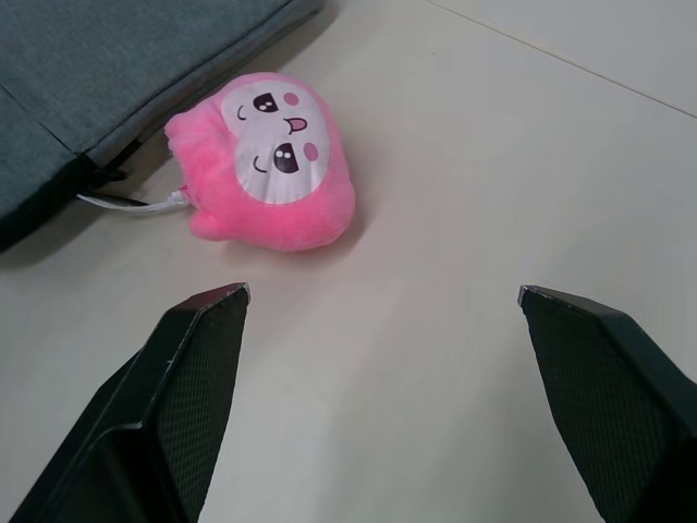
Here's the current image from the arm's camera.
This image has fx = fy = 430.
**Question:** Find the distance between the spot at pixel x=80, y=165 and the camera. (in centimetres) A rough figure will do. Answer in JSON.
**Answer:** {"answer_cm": 20}

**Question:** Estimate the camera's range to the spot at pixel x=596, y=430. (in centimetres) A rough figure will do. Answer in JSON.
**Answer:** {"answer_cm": 7}

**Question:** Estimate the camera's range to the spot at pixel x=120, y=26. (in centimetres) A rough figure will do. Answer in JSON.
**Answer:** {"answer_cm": 22}

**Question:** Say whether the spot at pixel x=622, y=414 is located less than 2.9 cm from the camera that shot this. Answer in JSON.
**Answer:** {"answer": false}

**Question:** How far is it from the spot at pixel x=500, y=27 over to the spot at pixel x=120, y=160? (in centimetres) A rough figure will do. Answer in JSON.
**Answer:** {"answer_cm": 23}

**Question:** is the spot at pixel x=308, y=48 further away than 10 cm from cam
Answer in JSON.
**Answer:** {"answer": true}

